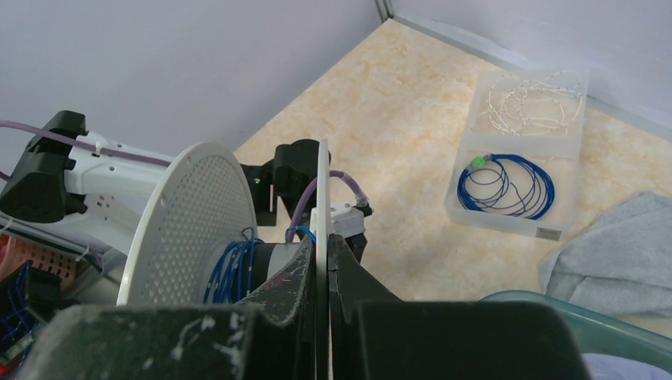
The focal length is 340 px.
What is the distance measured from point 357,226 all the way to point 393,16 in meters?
0.77

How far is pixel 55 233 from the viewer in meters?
0.82

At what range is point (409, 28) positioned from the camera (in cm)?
86.4

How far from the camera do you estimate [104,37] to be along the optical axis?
0.66m

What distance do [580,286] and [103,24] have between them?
0.90 meters

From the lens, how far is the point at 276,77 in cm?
90.6

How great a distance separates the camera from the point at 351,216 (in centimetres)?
37.8

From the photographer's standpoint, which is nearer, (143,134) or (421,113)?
(421,113)

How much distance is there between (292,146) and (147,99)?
1.701 ft

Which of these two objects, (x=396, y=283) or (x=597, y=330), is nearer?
(x=597, y=330)

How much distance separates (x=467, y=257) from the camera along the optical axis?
0.54 meters

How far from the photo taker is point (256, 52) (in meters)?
0.84

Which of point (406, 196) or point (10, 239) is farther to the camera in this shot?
point (10, 239)

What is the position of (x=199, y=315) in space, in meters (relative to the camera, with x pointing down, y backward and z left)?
(0.012, -0.033, 0.013)

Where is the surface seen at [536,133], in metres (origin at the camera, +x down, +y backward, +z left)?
(-0.102, -0.591, -0.347)

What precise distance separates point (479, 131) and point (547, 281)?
0.29 metres

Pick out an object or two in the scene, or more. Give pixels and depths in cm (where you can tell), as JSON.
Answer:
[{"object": "clear tray", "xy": [519, 158]}, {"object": "pale grey spool", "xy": [190, 222], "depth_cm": 15.8}]

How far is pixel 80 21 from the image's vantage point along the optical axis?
0.62 m
